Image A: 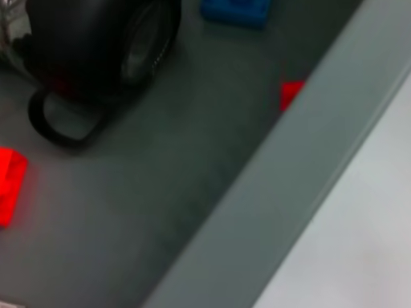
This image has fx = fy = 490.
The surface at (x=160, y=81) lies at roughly 24 cm from the camera.
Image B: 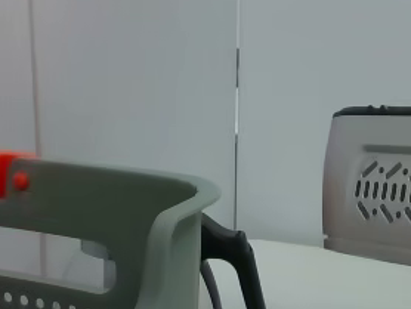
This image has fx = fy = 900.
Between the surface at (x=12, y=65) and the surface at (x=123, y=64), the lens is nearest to the surface at (x=12, y=65).
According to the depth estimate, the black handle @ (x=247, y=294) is 61 cm from the camera.
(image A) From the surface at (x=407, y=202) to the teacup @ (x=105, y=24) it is 15 cm.
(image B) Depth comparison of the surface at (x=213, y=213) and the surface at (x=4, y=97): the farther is the surface at (x=213, y=213).
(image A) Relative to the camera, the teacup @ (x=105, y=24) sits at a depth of 18 cm.
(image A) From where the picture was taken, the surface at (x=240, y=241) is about 6 cm away.
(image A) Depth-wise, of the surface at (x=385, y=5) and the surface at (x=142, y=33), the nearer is the surface at (x=385, y=5).
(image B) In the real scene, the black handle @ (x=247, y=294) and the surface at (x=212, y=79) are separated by 36 cm, point to point.
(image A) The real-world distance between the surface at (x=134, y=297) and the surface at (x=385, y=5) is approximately 17 cm.
